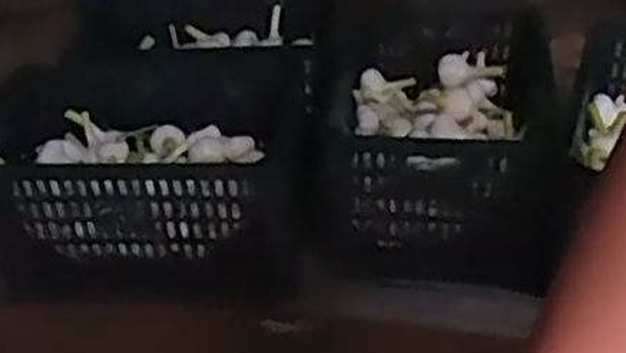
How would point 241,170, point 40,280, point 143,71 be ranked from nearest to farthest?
1. point 241,170
2. point 40,280
3. point 143,71

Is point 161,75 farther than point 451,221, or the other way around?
point 161,75

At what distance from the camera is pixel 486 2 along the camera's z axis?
6.840 ft

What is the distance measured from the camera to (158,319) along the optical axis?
3.871 ft

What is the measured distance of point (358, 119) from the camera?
1.35 m

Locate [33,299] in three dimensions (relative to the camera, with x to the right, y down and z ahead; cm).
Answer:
(-39.3, 17.2, 124.8)

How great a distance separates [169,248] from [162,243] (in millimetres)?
13

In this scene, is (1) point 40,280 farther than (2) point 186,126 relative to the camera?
No

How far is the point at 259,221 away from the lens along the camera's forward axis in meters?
1.16

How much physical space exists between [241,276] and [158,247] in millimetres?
119

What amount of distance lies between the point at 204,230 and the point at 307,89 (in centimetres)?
32.6

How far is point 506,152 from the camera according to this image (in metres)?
1.14

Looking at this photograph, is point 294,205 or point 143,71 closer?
point 294,205

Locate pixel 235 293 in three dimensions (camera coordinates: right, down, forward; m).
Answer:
(-0.104, 0.157, 1.204)

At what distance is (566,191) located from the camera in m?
1.13

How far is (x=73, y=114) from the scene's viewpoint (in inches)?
51.64

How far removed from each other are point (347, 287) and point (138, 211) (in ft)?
0.96

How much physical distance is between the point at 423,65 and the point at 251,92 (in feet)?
1.02

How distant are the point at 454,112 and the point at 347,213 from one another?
25.6cm

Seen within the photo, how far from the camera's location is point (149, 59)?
54.52 inches

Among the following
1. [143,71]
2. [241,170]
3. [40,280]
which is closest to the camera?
[241,170]

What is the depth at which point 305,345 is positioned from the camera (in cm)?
113.7

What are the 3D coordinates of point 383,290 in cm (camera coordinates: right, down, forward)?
(9.1, 14.8, 117.7)
